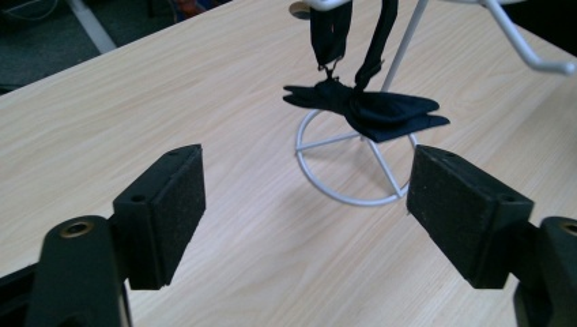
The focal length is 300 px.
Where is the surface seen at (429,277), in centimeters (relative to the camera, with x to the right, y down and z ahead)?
(12.7, 10.2, 26.1)

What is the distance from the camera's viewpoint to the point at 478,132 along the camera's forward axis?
0.35 meters

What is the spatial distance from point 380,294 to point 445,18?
437 millimetres

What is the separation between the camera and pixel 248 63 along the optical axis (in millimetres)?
383

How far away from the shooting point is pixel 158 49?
38.7 centimetres

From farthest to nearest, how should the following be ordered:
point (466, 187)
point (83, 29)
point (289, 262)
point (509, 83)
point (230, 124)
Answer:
point (83, 29)
point (509, 83)
point (230, 124)
point (289, 262)
point (466, 187)

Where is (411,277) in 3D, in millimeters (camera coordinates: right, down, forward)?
(110, 101, 260)

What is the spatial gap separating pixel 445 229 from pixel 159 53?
399 millimetres

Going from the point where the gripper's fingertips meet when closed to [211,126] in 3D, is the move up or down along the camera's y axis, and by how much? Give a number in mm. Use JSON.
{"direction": "up", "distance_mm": 48}

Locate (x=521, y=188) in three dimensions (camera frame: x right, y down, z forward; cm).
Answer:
(25.1, 2.8, 31.2)

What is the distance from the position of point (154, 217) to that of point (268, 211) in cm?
21.6

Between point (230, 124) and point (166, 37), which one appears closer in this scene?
point (230, 124)

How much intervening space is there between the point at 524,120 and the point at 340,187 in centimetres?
26.2

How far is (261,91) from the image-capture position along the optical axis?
14.16 inches

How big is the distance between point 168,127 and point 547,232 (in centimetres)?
32.6

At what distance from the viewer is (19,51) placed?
1.22m

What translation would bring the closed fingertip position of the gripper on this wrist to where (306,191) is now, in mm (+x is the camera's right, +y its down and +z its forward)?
(9, 22, 183)

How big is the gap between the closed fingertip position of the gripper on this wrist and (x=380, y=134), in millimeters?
51

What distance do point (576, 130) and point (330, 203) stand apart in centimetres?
33.1

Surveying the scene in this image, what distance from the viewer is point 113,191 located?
28.2cm

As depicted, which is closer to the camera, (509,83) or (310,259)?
(310,259)

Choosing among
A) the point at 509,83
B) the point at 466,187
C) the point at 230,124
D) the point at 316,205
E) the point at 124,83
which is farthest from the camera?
the point at 509,83

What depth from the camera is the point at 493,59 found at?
41.9 cm

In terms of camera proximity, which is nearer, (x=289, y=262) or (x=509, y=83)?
(x=289, y=262)

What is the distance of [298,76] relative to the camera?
0.38 meters

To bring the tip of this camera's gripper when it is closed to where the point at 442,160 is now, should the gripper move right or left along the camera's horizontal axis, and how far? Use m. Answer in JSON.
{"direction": "right", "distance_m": 0.038}

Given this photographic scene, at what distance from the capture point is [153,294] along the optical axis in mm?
239
